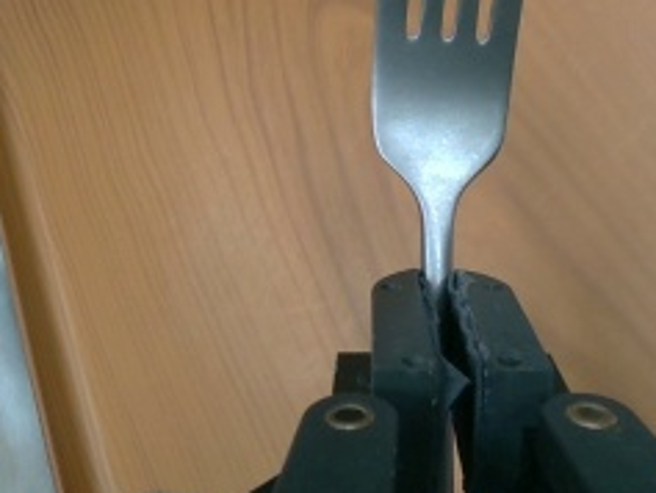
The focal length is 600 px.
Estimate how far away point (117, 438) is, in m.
0.192
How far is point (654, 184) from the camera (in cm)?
16.0
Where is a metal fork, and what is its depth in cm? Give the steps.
Pixel: (441, 76)
Edges: (375, 118), (502, 133)
Apparent size = sqrt((502 - 375)**2 + (133 - 118)**2) = 128 px
Actual size ~ 2.1 cm
Depth = focal length * actual size / apparent size = 600 * 2.1 / 128 = 9.8 cm
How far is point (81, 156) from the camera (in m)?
0.226
